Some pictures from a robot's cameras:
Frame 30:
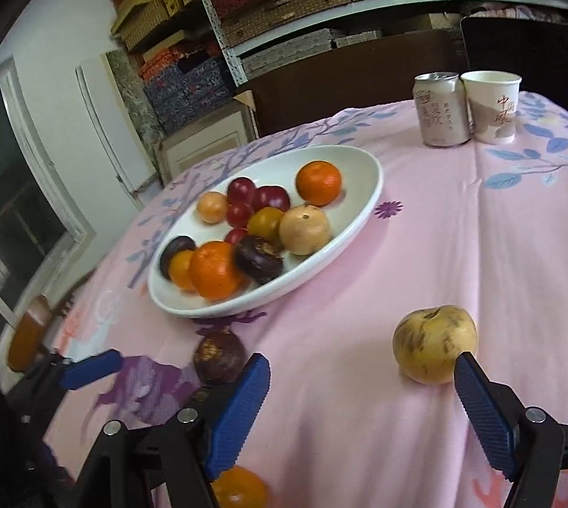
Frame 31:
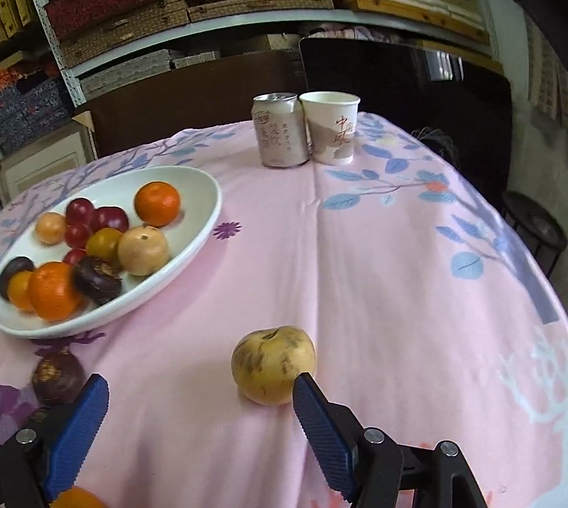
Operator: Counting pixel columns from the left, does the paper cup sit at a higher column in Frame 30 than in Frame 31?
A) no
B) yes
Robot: B
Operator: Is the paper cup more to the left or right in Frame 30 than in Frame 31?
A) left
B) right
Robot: B
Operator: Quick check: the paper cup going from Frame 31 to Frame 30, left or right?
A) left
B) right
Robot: B
